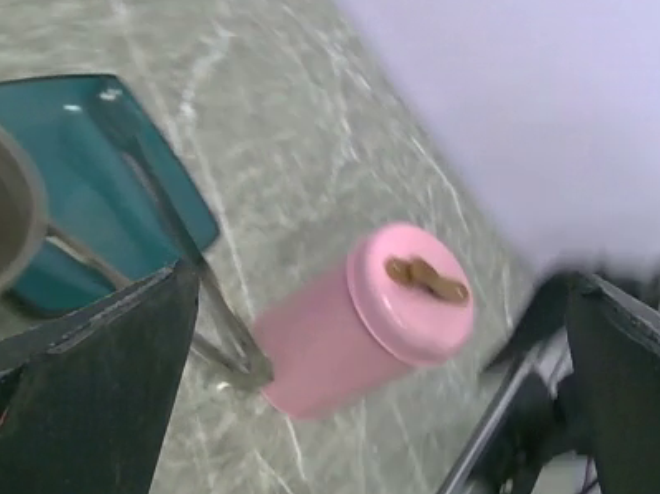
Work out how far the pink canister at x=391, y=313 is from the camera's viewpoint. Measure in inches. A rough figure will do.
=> 17 in
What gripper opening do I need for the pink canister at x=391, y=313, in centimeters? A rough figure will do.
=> 9 cm
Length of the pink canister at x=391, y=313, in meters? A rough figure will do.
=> 0.17 m
